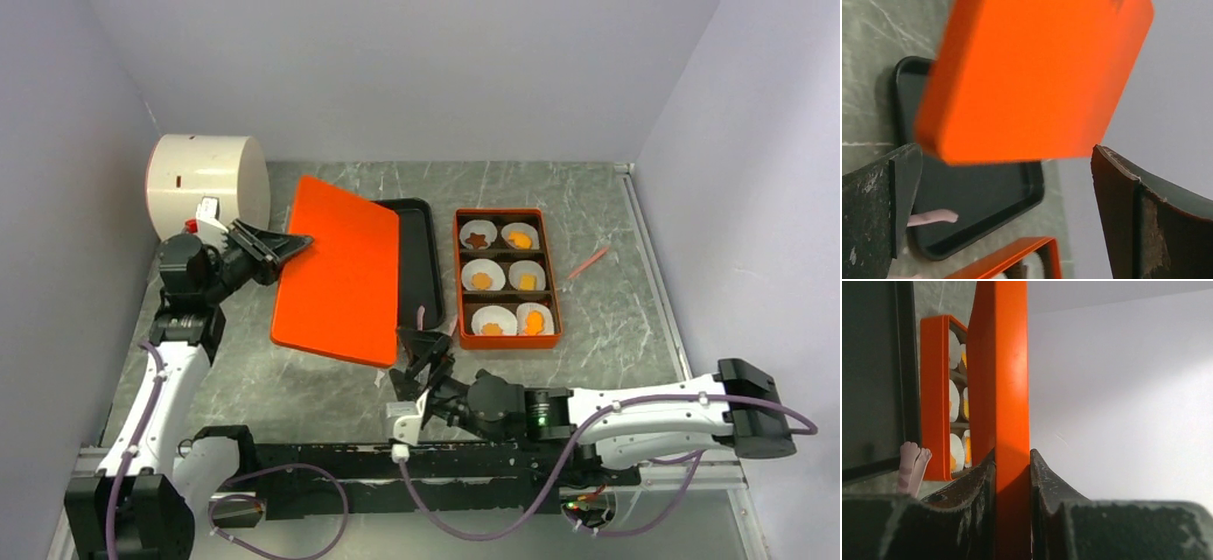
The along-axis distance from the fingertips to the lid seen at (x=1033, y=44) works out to 3.0 inches.
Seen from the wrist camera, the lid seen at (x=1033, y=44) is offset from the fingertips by 0.5 inches right.
